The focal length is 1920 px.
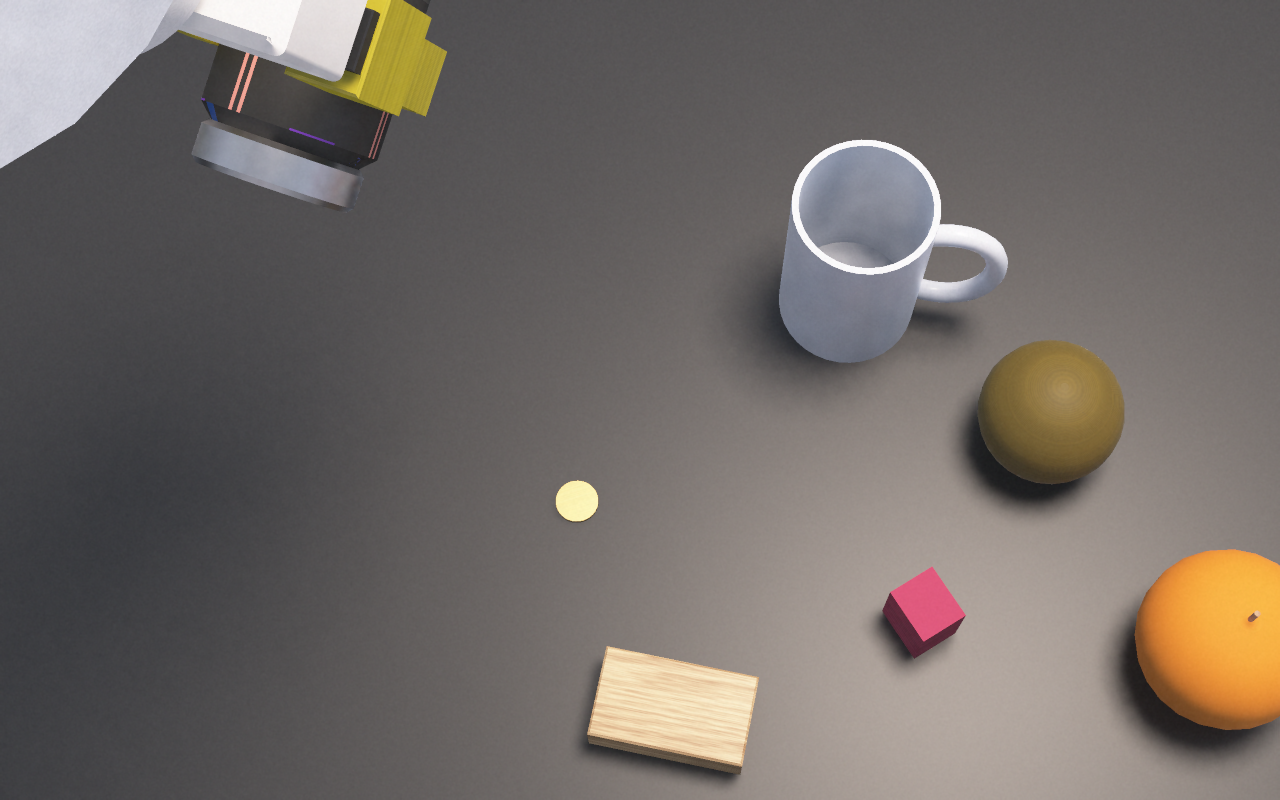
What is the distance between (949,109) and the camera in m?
0.98

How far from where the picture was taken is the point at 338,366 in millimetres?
938

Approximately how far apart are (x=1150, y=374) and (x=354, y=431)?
38.6 centimetres

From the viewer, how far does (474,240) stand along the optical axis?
960 millimetres

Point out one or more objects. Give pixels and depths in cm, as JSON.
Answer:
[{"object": "block", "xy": [923, 612], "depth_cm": 85.6}, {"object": "mug", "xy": [869, 229], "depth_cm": 93.4}]

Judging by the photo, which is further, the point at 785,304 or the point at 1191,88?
the point at 1191,88

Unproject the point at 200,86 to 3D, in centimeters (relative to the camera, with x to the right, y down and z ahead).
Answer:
(-22.7, -16.2, 99.3)

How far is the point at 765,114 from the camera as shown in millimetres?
982

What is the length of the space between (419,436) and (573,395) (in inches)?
3.02

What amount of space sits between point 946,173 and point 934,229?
13.5cm

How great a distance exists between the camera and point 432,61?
24.35 inches

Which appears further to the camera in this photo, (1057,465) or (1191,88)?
(1191,88)

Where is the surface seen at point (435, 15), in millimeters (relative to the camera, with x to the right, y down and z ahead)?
(-107, -201, 1005)

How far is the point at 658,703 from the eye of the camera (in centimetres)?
85.4

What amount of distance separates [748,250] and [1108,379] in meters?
0.19

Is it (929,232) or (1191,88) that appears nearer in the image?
(929,232)

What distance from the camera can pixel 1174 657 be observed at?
2.700 feet

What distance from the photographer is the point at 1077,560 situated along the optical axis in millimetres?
899
